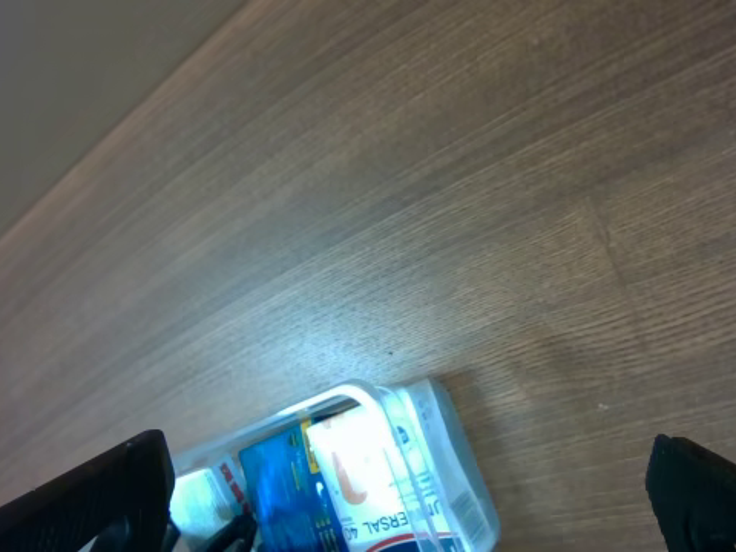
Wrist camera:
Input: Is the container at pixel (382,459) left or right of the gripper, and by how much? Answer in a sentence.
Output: It comes to 2.5 cm left.
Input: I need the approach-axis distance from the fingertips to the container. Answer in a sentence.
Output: That'd be 14.7 cm.
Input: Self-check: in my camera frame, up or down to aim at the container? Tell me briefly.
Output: Should be down.
